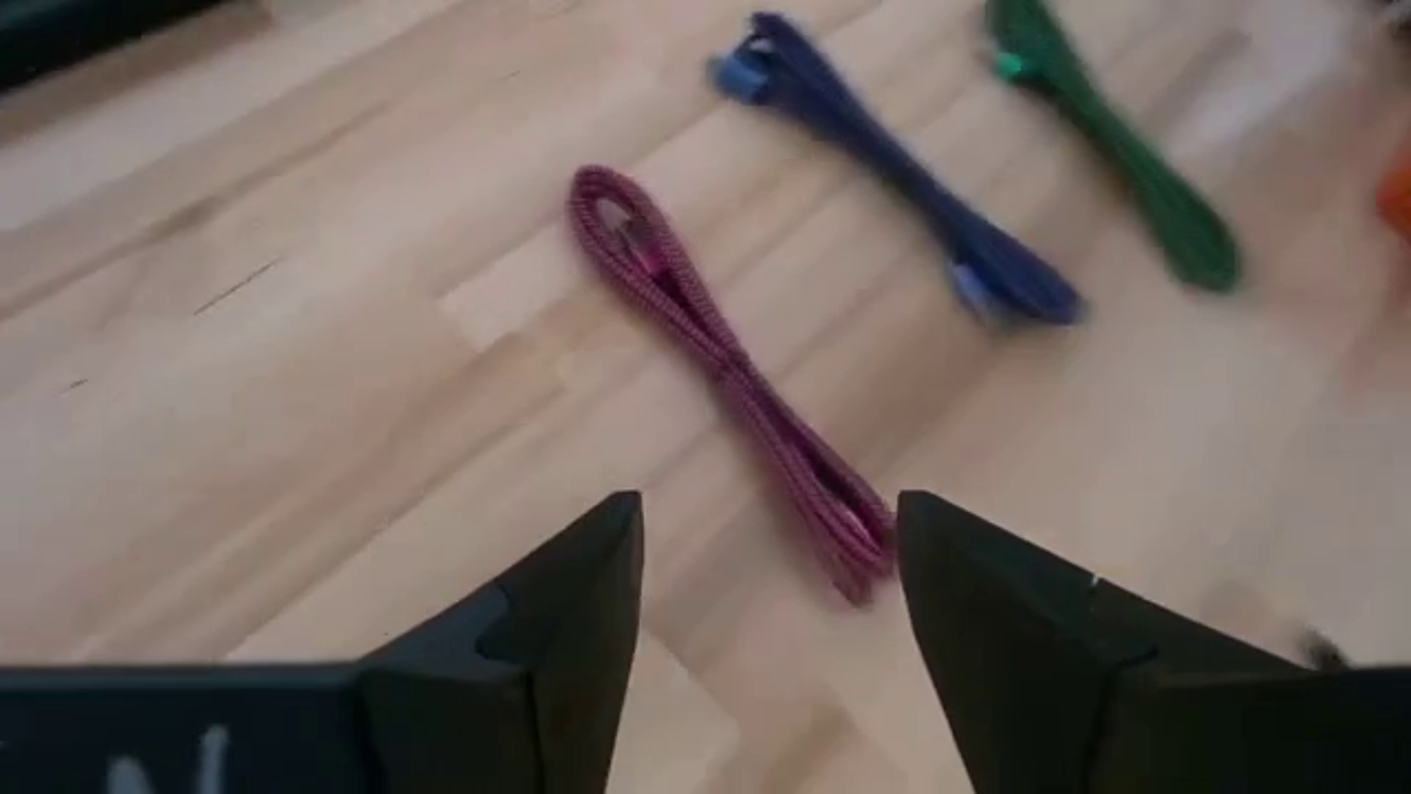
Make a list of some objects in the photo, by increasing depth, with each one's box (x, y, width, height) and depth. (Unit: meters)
blue cord bundle: [710, 13, 373, 311], 0.274 m
green cord bundle: [985, 0, 256, 291], 0.310 m

